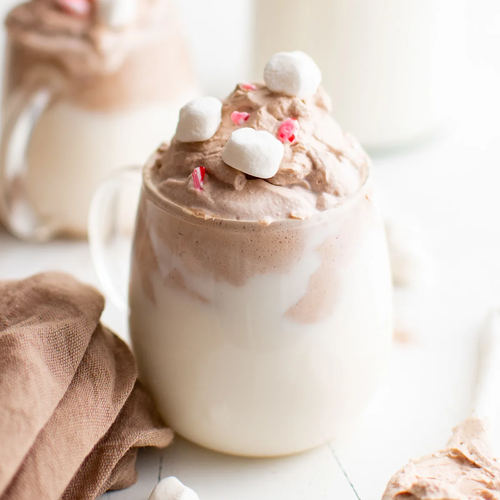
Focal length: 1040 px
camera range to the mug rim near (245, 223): 296 mm
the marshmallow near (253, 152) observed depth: 294 mm
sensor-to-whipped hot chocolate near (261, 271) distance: 301 mm
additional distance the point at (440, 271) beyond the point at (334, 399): 128 mm
